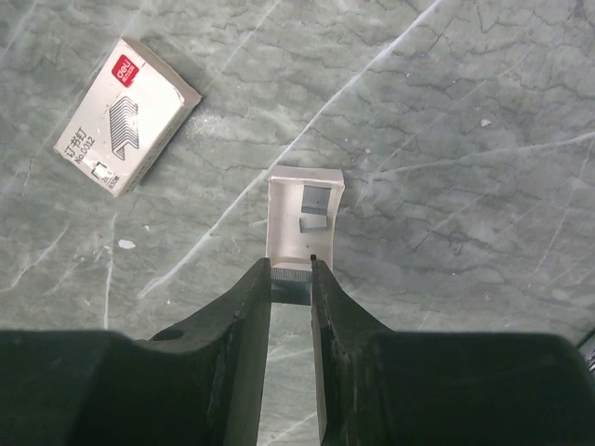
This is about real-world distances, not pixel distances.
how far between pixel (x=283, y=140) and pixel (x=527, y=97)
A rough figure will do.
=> Estimated: 10cm.
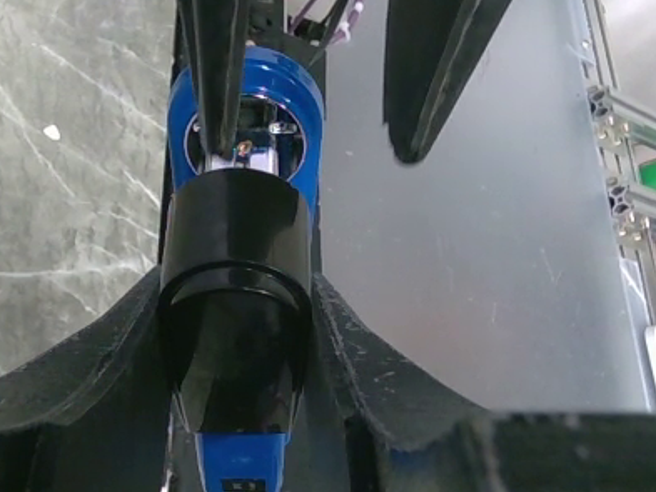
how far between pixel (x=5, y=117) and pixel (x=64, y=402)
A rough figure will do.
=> Estimated: 34cm.
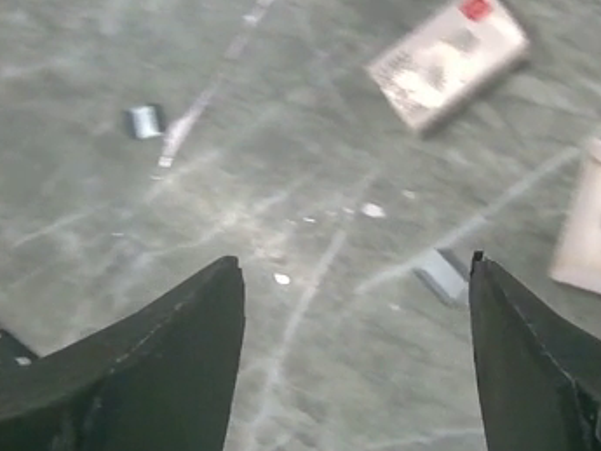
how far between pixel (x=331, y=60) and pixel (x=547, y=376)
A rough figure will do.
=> Estimated: 21cm.
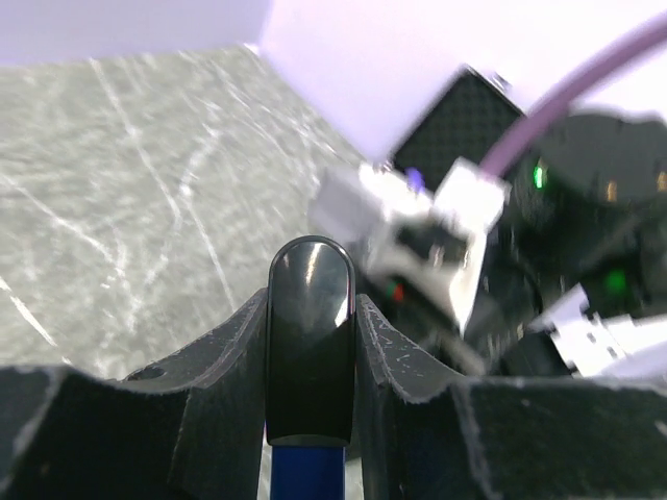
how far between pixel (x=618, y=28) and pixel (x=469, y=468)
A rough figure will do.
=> Estimated: 70cm.
